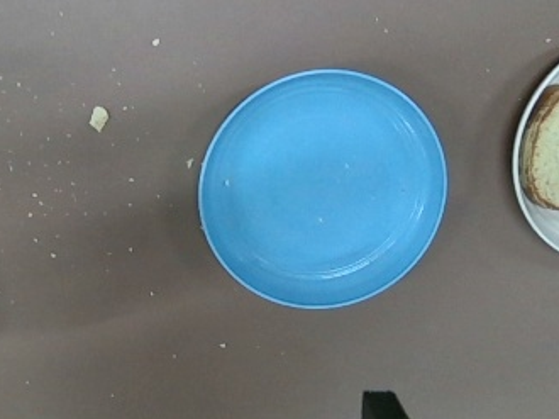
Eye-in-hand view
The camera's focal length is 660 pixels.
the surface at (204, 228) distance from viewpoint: 52.4 cm
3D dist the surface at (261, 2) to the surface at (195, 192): 16.1 cm
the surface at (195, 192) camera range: 53.8 cm
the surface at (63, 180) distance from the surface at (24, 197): 3.5 cm
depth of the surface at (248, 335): 58.5 cm
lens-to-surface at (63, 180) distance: 51.9 cm
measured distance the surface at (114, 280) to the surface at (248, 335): 12.6 cm
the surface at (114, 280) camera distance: 55.3 cm
